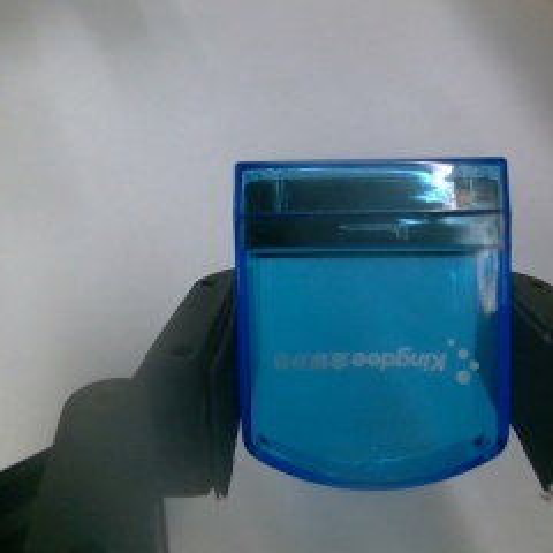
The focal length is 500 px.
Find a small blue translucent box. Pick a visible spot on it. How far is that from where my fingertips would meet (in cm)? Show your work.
Where the fingertips would meet: pixel (361, 305), depth ≈ 11.2 cm
Small blue translucent box: pixel (372, 238), depth ≈ 7.4 cm
Forward = object depth - fingertip depth = 7.4 - 11.2 = -3.8 cm
Right of the fingertips ≈ -0.1 cm
Down from the fingertips ≈ -1.2 cm
Distance = sqrt(forward^2 + right^2 + down^2) = sqrt((-3.8)^2 + (-0.1)^2 + (-1.2)^2) = 4.0 cm
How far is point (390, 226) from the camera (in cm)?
7.4
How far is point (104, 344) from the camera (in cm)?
19.4
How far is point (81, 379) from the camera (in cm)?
18.9
